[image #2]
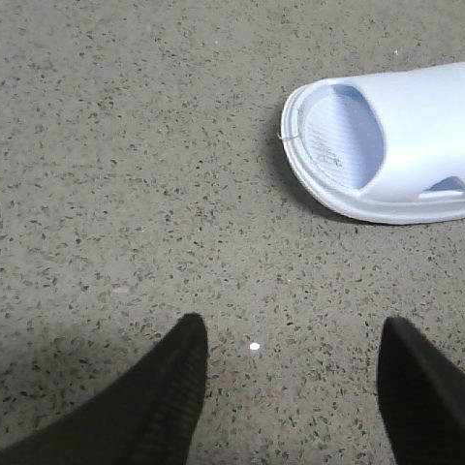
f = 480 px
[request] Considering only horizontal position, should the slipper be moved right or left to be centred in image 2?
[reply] left
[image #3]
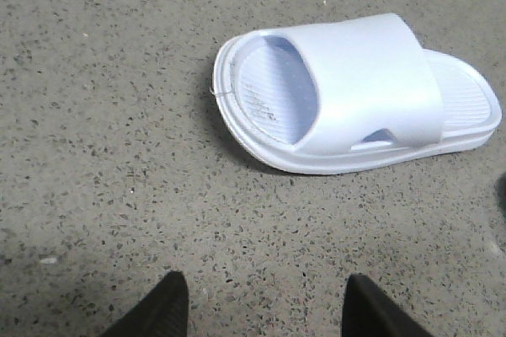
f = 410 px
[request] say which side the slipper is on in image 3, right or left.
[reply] right
